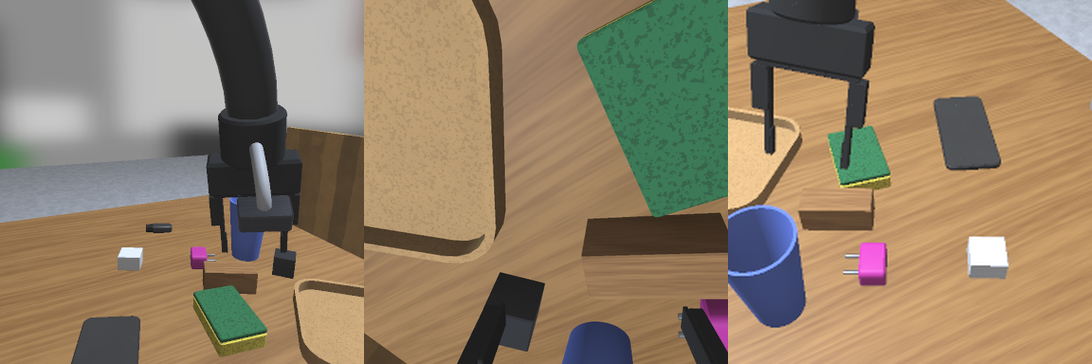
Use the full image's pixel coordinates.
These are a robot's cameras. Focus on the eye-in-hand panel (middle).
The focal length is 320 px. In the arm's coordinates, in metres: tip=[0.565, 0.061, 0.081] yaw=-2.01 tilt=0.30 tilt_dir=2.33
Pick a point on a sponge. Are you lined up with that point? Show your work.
Sponge: at (682, 100)
Where the gripper would land: (604, 212)
Error right in the picture ≈ 0.030 m
Error up in the picture ≈ 0.077 m
Picture right, in the arm's axes = (cos(yaw), sin(yaw)) = (cos(-2.01), sin(-2.01)) = (-0.425, -0.905)
Picture up, in the arm's axes = (-sin(yaw), cos(yaw)) = (0.905, -0.425)
Move = error right × picture right + error up × picture up = 0.030 × (-0.425, -0.905) + 0.077 × (0.905, -0.425) = (0.057, -0.060) m
Goal = tip + move = (0.565, 0.061) + (0.057, -0.060) = (0.622, 0.001) m
Length of the move = √(0.057² + (-0.060)²) = 0.083 m
Lined up (within 0.02 m)? 0.083 ≥ 0.02, so no
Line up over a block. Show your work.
Block: at (659, 258)
Where the gripper would land: (604, 212)
Error right in the picture ≈ 0.030 m
Error up in the picture ≈ 0.000 m
Picture right, in the arm's axes = (cos(yaw), sin(yaw)) = (cos(-2.01), sin(-2.01)) = (-0.425, -0.905)
Picture up, in the arm's axes = (-sin(yaw), cos(yaw)) = (0.905, -0.425)
Move = error right × picture right + error up × picture up = 0.030 × (-0.425, -0.905) + 0.000 × (0.905, -0.425) = (-0.013, -0.027) m
Goal = tip + move = (0.565, 0.061) + (-0.013, -0.027) = (0.552, 0.034) m
Length of the move = √((-0.013)² + (-0.027)²) = 0.030 m
Lined up before the move (within 0.02 m)? 0.030 ≥ 0.02, so no
